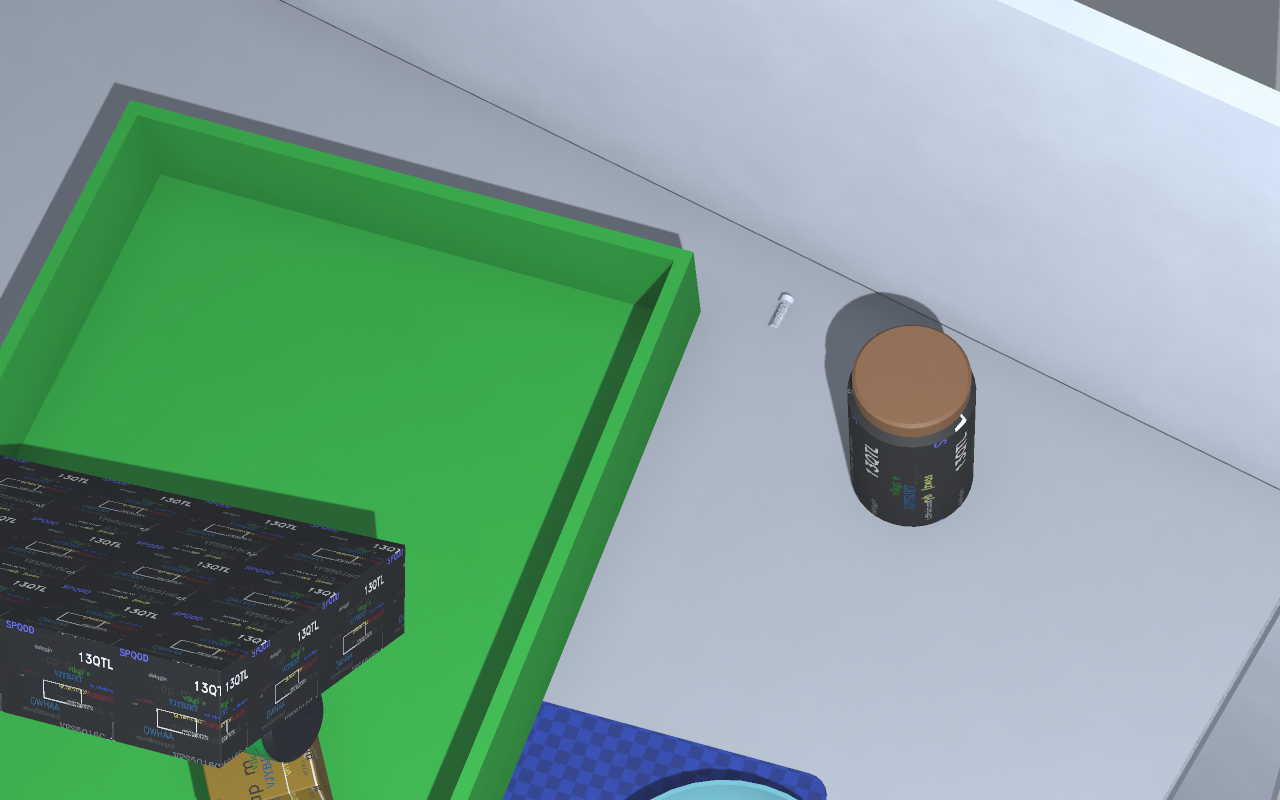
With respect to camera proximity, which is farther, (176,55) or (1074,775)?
(176,55)

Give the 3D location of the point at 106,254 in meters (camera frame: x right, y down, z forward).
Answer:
(-0.357, -0.097, 2.045)

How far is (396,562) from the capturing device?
178.4 cm

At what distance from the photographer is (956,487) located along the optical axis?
1.893 m

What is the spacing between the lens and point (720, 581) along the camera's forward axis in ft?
6.287

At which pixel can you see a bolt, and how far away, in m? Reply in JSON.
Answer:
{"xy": [781, 311], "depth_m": 2.000}

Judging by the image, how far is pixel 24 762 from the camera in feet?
6.199

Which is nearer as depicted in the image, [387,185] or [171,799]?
[171,799]

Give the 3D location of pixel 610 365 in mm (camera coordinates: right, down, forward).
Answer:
(-19, -23, 1994)

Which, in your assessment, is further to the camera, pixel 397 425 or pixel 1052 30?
pixel 397 425

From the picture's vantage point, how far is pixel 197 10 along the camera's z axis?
2.166 meters

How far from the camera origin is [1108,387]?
1939 mm

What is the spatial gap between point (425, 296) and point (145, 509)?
287mm

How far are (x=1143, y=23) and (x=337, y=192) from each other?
1333mm

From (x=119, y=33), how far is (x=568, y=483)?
49.5 centimetres

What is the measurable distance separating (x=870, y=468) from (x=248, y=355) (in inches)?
17.03

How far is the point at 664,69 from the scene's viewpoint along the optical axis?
1.933 meters

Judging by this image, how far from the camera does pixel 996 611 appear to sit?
1.891 meters
